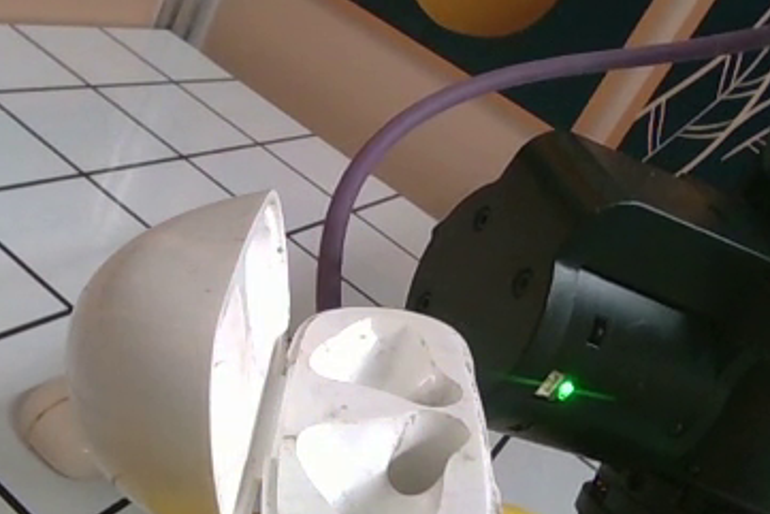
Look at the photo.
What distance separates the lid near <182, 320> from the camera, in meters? 0.072m
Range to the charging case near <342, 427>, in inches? 3.0in
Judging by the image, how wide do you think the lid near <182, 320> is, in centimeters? 1.9cm
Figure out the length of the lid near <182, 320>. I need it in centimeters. 2.9cm
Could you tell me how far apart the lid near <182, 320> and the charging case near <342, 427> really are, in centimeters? 1.7cm
